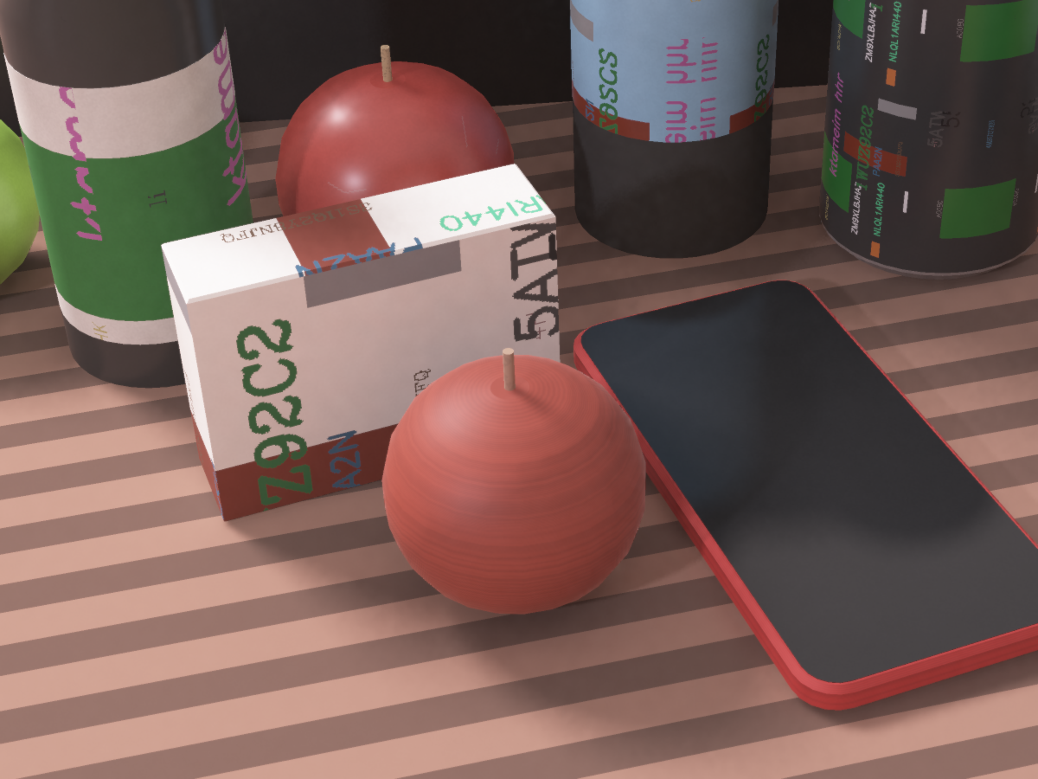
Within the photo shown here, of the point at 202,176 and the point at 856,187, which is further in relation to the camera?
the point at 856,187

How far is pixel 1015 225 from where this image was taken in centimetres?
55.2

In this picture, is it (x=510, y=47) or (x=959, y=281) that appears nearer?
(x=959, y=281)

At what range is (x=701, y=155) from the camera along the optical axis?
1.817 feet

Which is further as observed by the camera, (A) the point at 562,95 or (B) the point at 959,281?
(A) the point at 562,95

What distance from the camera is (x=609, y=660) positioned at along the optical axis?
1.454 ft

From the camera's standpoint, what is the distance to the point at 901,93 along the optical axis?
524 mm

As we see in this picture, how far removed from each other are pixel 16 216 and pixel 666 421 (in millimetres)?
197

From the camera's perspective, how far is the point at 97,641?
454 millimetres

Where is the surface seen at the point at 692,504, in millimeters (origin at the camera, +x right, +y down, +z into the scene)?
(43, 28, 473)

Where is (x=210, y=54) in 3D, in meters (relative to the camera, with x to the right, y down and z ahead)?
(-0.079, -0.085, 0.489)

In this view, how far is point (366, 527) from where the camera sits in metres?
0.483

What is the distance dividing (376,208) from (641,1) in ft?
0.347

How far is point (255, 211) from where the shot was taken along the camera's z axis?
23.79 inches

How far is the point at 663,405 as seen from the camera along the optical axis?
505 millimetres

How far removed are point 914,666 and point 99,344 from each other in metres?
0.239

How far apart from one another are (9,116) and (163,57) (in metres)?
0.186
